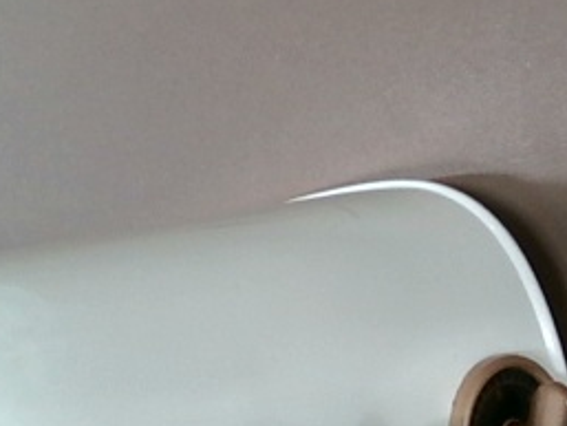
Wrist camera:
range to the toaster at pixel column 151, row 393:
15.4 cm
estimated depth of point column 389, row 168:
27.2 cm
sensor-to-point column 360, row 303 distance:
18.2 cm
point column 398, row 303 distance from viewpoint:
18.6 cm
